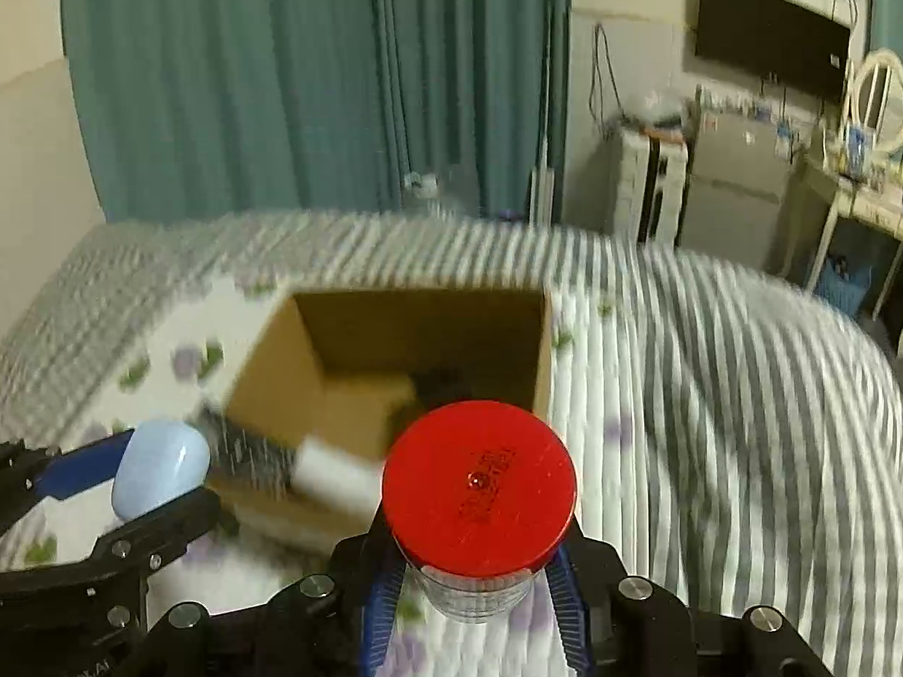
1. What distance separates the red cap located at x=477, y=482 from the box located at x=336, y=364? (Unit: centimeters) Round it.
37
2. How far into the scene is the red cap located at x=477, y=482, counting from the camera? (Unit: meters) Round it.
0.08
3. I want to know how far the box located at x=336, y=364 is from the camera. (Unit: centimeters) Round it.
43
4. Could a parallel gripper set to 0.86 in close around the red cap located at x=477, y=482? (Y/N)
N
